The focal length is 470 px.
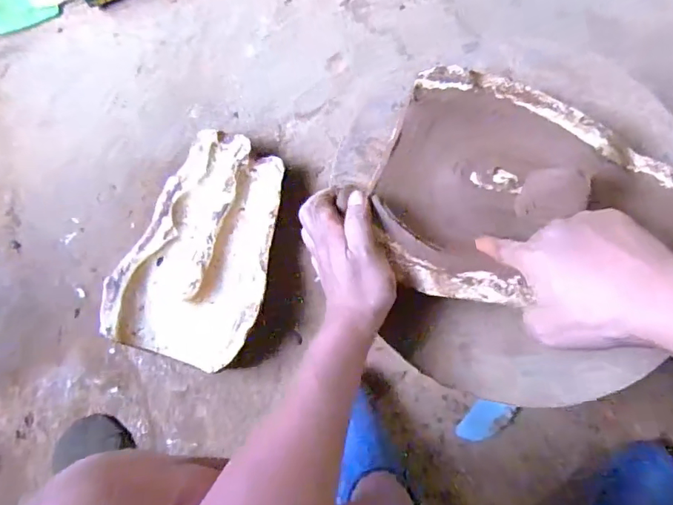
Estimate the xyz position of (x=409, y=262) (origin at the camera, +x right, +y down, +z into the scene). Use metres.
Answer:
(0.066, 0.008, 0.425)

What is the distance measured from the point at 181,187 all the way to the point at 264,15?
0.40 meters

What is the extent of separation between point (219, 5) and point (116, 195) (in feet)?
1.40

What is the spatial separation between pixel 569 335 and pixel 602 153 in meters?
0.21

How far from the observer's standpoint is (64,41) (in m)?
0.87

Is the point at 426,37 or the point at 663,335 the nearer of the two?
the point at 663,335

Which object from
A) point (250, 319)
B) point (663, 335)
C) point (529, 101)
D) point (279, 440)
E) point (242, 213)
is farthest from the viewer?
point (242, 213)

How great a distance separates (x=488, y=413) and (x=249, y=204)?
0.48 meters

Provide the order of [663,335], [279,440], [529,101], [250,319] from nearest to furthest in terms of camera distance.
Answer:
[663,335]
[279,440]
[529,101]
[250,319]

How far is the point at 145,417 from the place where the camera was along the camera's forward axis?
744mm

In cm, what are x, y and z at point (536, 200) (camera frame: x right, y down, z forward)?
(17.7, -4.7, 41.0)

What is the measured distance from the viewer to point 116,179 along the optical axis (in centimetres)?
83.1

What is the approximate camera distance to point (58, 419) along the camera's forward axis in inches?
29.15

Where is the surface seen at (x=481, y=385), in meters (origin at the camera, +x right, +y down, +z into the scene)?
(0.146, 0.131, 0.486)

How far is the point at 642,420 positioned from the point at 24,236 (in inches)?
40.25

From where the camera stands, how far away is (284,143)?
0.81 meters

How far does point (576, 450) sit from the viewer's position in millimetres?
727

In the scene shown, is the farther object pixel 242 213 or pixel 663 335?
pixel 242 213

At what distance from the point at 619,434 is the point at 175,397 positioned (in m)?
0.67

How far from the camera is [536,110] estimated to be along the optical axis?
457mm

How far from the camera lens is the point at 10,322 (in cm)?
77.8

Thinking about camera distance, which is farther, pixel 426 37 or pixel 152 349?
pixel 426 37

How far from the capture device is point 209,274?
2.416 ft
